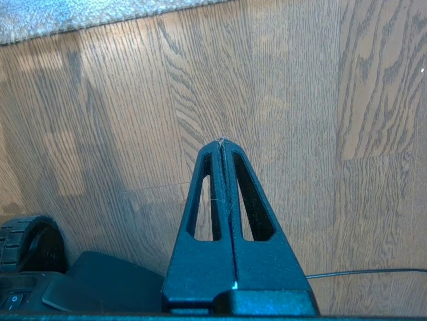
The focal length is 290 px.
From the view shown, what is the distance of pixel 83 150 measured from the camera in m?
0.477

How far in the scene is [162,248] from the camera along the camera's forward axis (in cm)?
56.3

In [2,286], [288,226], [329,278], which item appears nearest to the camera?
[2,286]

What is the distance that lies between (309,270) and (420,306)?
0.278m

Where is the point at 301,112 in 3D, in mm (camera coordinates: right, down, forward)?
(138, -75, 458)

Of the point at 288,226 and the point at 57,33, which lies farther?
the point at 288,226

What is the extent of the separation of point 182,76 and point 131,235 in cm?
32.0

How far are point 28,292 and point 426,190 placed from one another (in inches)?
25.30

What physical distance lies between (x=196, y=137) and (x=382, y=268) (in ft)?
1.531

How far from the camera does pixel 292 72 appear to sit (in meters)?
0.433

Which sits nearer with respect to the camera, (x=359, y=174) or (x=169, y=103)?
(x=169, y=103)

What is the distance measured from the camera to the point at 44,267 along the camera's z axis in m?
0.478

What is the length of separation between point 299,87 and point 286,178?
0.505 feet

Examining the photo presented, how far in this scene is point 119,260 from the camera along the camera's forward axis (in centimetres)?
53.3

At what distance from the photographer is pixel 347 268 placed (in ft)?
1.930

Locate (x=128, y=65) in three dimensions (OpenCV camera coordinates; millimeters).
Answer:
(-128, -142, 423)

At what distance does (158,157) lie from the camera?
0.485 metres

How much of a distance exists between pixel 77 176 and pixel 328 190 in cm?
44.7

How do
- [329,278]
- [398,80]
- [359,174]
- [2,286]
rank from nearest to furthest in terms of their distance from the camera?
[2,286]
[398,80]
[359,174]
[329,278]

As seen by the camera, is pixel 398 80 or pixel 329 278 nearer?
pixel 398 80

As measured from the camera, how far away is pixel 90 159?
19.07 inches

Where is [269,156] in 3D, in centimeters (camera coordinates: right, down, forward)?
(9.3, -0.7, 48.6)

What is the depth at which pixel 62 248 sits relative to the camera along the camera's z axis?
21.24 inches
